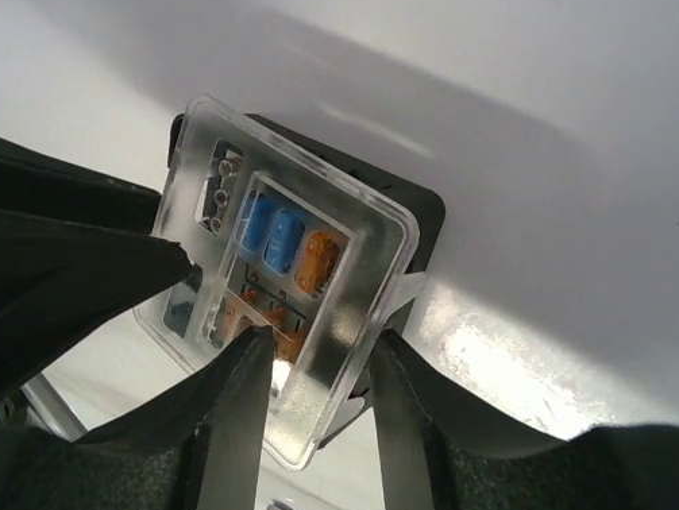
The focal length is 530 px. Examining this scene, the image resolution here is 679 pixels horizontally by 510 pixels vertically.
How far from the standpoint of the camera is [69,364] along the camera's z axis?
336 mm

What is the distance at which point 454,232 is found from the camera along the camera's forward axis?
159 mm

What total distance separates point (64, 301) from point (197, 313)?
1.69 inches

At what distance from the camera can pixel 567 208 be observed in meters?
0.139

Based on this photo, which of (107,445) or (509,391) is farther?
(509,391)

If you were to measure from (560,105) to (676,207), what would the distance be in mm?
37

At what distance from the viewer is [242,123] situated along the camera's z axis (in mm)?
153

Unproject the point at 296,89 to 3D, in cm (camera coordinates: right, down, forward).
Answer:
(-1.5, -5.6, 18.2)

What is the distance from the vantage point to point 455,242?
0.523 ft

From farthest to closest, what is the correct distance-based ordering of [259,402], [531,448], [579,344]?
1. [579,344]
2. [259,402]
3. [531,448]

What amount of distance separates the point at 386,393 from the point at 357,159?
0.280 ft

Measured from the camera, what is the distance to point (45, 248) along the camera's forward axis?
13.3 centimetres

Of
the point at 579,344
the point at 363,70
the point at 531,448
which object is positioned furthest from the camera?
the point at 363,70

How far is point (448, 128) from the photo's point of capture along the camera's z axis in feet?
0.503

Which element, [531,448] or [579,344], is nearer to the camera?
[531,448]

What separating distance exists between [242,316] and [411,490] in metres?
0.096

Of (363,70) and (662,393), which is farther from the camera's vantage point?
(363,70)

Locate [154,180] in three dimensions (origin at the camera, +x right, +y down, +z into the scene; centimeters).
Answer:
(-8.4, -3.4, 23.9)

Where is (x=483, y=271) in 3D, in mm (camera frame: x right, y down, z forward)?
(42, 5, 156)

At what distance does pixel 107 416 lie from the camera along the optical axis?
0.320m

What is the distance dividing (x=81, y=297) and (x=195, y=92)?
10.0 centimetres

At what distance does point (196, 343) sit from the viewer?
0.587 feet

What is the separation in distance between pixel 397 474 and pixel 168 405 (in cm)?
4.2
